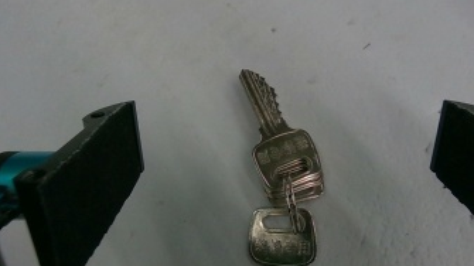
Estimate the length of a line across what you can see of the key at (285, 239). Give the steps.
Actual size ≈ 2.3 cm
Opposite edges: (249, 239), (314, 239)
Apparent size = 314 − 249 = 65 px
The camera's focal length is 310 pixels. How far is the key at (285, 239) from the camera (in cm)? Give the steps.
Distance = focal length × actual size ÷ apparent size = 310 × 2.3 ÷ 65 = 11.0 cm
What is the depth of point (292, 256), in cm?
10.7
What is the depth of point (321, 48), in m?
0.146
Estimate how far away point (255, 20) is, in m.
0.153
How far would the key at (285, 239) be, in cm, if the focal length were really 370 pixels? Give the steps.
Distance = focal length × actual size ÷ apparent size = 370 × 2.3 ÷ 65 = 13.1 cm
